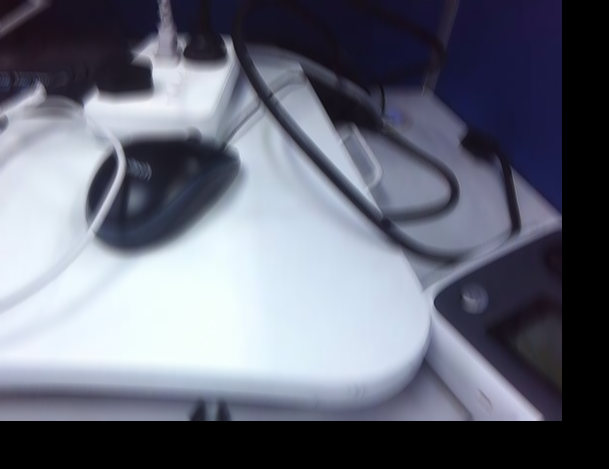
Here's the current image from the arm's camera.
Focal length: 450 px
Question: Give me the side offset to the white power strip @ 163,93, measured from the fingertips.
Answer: 2.5 inches left

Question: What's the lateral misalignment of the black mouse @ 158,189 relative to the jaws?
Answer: 1.7 inches left

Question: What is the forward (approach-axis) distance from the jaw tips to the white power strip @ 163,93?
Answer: Around 11.2 inches

